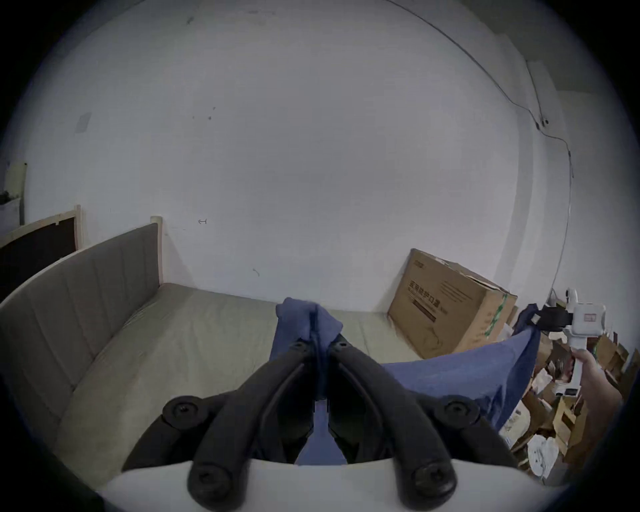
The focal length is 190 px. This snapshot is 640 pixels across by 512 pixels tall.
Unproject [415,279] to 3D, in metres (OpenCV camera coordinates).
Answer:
(0.597, 0.144, 1.092)

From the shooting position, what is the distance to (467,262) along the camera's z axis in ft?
4.348

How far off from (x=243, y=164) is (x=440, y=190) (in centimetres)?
121.8

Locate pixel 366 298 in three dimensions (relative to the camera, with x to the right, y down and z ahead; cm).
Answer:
(30.1, 27.5, 120.3)

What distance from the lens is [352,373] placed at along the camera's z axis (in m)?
0.070

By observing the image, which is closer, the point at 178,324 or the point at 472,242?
the point at 178,324

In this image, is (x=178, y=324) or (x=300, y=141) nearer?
(x=178, y=324)

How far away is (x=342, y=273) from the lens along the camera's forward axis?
1106 millimetres

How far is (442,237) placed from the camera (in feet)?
3.882

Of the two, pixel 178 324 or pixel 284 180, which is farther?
pixel 284 180

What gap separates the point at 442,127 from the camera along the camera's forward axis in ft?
2.995

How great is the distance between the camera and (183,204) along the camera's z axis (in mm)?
798

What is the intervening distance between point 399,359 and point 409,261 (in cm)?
63.7

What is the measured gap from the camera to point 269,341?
74.7 centimetres

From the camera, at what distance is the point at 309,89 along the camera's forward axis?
73.6 centimetres

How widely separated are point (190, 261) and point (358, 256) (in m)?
0.970

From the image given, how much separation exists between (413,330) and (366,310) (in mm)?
346
